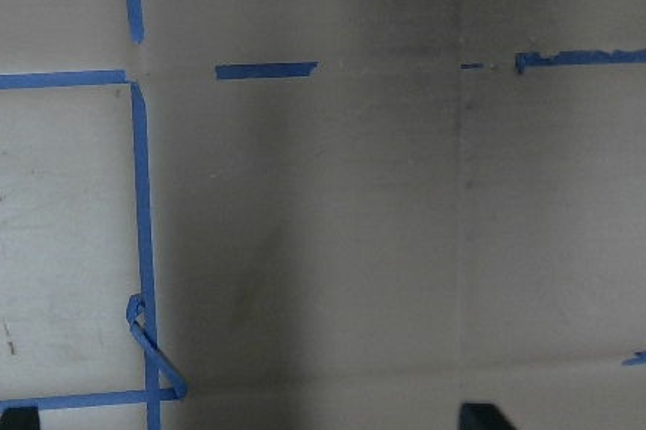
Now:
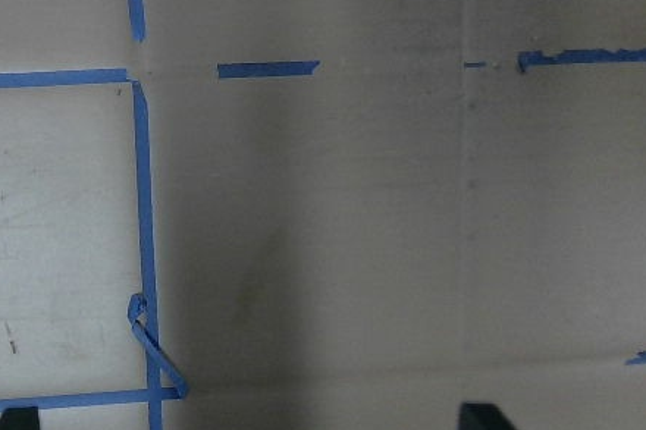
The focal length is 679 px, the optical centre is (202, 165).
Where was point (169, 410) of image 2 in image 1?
[168, 411]
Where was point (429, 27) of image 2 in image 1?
[427, 28]
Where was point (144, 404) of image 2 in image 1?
[143, 405]
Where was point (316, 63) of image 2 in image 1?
[314, 65]
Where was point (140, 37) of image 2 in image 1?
[138, 38]
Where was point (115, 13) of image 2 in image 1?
[113, 15]
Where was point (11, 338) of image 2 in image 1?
[9, 339]
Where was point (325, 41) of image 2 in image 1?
[323, 43]
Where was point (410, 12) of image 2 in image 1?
[408, 13]
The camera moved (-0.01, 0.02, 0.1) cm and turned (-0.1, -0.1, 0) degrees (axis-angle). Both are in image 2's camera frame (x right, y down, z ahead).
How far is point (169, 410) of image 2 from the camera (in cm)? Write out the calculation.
In image 1: (168, 411)
Lens distortion: small
Corrected for the turn = (168, 411) rotated by (0.1, 0.1, 0) degrees = (169, 410)
Parallax in x = 169 − 169 = 0 px, too small to triangulate
Depth by eye ≈ 51.7 cm
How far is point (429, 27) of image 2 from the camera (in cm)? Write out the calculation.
In image 1: (427, 28)
Lens distortion: small
Corrected for the turn = (427, 28) rotated by (0.1, 0.1, 0) degrees = (428, 27)
Parallax in x = 428 − 429 = -1 px, too small to triangulate
Depth by eye ≈ 49.6 cm
